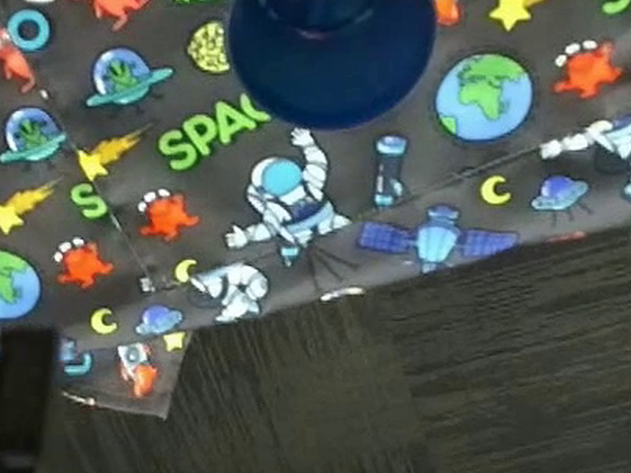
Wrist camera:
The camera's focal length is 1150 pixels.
I need the actual distance from the spot at pixel (445, 60) to the dark floor at (481, 437), not the on-screen one. Approximately 1113 mm.
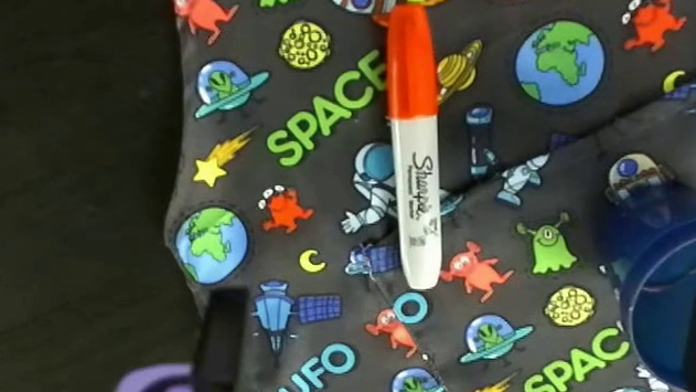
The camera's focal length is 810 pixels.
I need the actual distance from the spot at pixel (150, 77) to the pen at (418, 198), not the on-screen one. Approximately 142 mm.
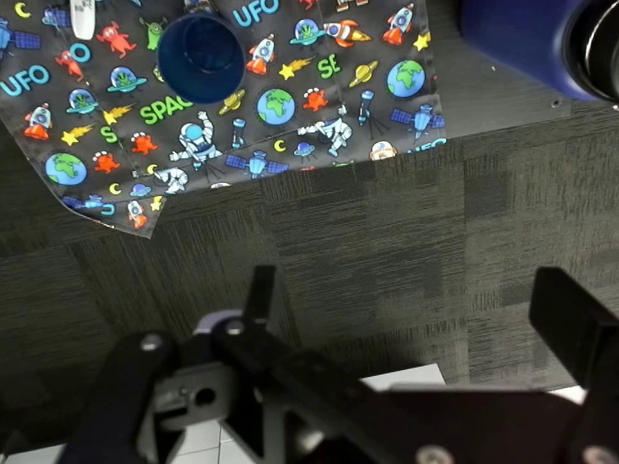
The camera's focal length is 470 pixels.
I need the actual distance from the spot at pixel (527, 112) to the cup at (202, 57), not the on-screen one. Approximately 373 mm.
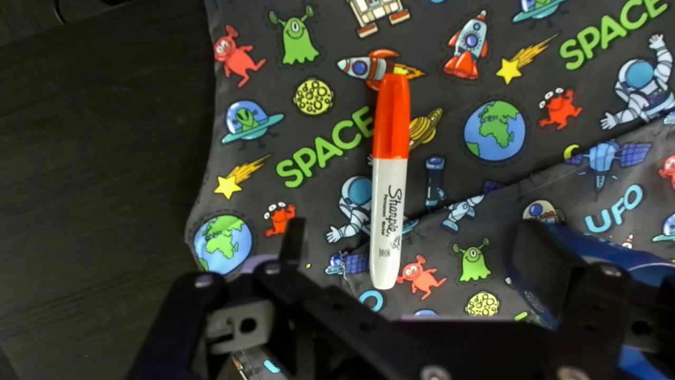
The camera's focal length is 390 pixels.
I need the actual distance from the spot at pixel (408, 98) to the pen at (390, 181), not the on-screen one. Approximately 51 mm.
